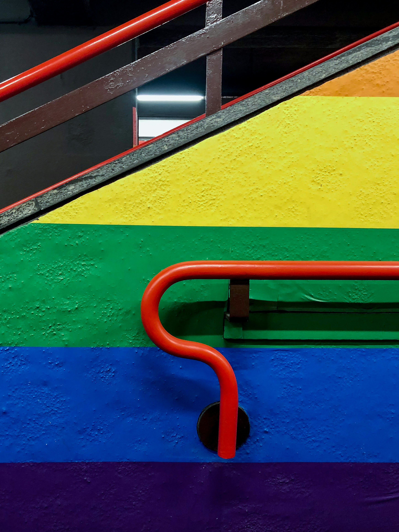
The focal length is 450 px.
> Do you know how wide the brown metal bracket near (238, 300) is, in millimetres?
44 millimetres or so.
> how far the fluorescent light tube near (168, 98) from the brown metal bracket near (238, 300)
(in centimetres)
Close to 350.6 centimetres.
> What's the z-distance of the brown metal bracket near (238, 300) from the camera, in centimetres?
It's about 95.0 centimetres away.
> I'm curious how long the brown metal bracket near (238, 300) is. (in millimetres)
Best guess, 89 millimetres.
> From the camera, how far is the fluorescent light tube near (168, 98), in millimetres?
Roughly 4055 millimetres.
